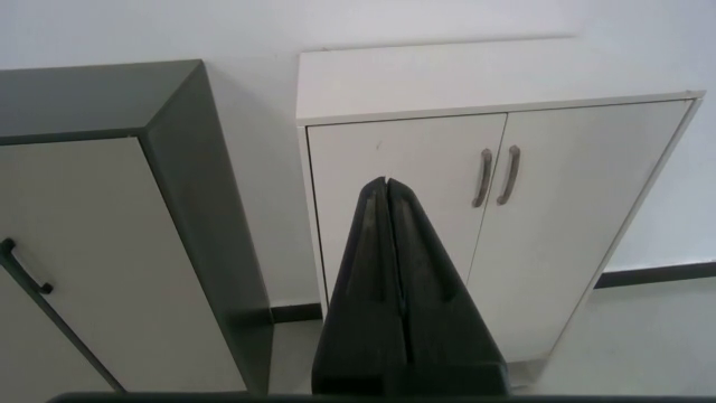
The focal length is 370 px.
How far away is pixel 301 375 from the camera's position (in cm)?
111.4

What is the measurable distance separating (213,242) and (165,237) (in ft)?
0.451

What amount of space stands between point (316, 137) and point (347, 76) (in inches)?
6.72

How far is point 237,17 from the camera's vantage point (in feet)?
2.261

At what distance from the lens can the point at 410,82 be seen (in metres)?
0.589

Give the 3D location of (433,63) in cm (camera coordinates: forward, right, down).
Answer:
(66.0, 13.6, -25.8)

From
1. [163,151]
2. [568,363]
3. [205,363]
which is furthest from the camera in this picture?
[568,363]

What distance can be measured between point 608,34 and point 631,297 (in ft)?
3.121

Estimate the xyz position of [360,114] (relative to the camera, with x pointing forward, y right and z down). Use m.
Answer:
(0.500, 0.003, -0.125)

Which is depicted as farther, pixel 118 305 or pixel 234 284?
pixel 234 284

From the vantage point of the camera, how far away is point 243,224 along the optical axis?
95.8 cm

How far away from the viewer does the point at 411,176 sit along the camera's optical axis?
0.554 m

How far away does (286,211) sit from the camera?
0.990 m

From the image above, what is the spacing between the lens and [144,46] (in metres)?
0.702

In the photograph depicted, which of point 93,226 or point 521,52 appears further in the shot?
point 521,52

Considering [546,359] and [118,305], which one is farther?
[546,359]

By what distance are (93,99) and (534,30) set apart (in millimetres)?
833

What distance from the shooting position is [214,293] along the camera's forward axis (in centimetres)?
72.3

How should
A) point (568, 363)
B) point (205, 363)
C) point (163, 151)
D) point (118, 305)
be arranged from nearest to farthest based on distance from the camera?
1. point (163, 151)
2. point (118, 305)
3. point (205, 363)
4. point (568, 363)

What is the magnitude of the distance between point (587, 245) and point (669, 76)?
0.323m

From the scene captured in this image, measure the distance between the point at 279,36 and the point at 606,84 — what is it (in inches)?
22.96

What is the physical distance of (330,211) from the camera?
1.953 feet

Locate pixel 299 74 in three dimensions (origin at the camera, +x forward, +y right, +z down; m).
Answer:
(0.632, -0.102, -0.227)
